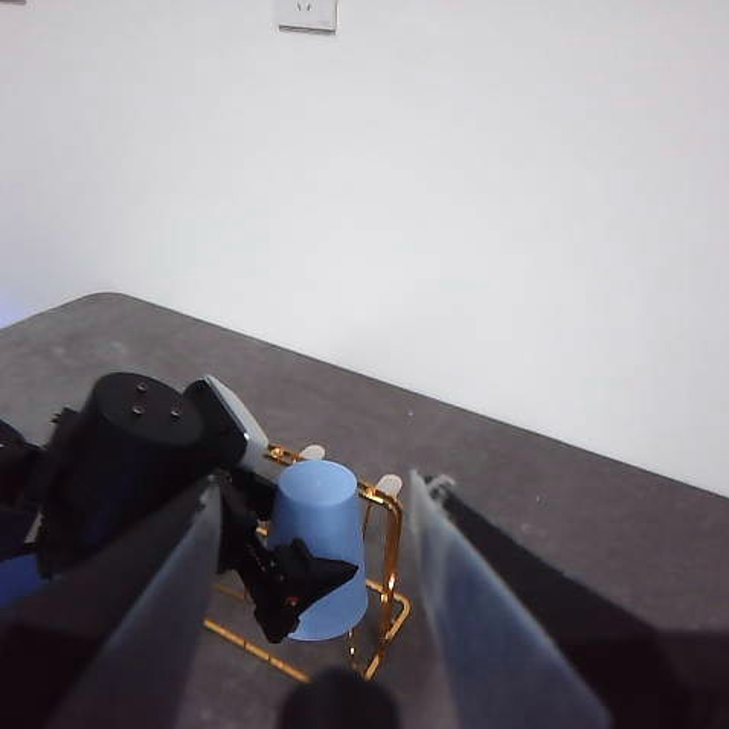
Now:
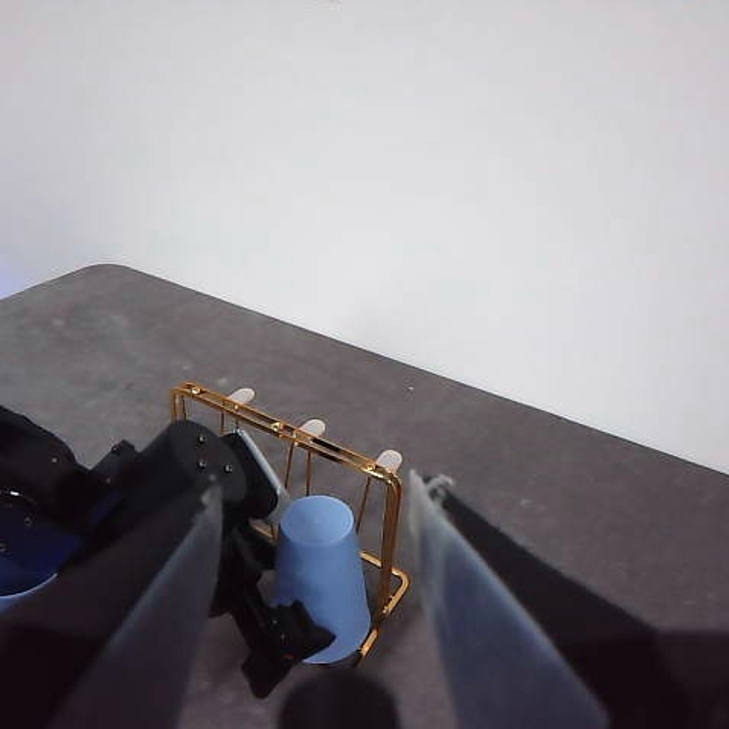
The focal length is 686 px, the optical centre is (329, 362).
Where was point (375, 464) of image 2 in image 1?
[376, 489]
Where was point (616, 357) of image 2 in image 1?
[614, 381]
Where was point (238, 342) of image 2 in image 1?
[238, 368]
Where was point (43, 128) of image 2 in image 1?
[45, 160]
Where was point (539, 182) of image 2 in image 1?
[534, 209]
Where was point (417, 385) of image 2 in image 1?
[416, 410]
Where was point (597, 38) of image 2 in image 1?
[588, 70]
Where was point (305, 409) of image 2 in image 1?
[305, 435]
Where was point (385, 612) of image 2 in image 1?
[387, 637]
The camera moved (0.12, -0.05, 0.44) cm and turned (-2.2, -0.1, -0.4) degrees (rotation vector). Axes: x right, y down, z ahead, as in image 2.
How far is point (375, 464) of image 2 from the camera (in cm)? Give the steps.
Same point in image 1: (376, 489)
Lens distortion: small
With the camera's turn undone = (376, 489) rotated by (2.2, 0.1, 0.4) degrees = (376, 462)
Disparity in y = 462 - 464 = -2 px, too small to triangulate
Estimated depth ≈ 53.1 cm
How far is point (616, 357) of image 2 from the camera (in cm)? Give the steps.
Same point in image 1: (614, 381)
Lens distortion: small
With the camera's turn undone = (614, 381) rotated by (2.2, 0.1, 0.4) degrees = (615, 357)
Disparity in x = 615 - 616 = -1 px, too small to triangulate
Estimated depth ≈ 83.8 cm
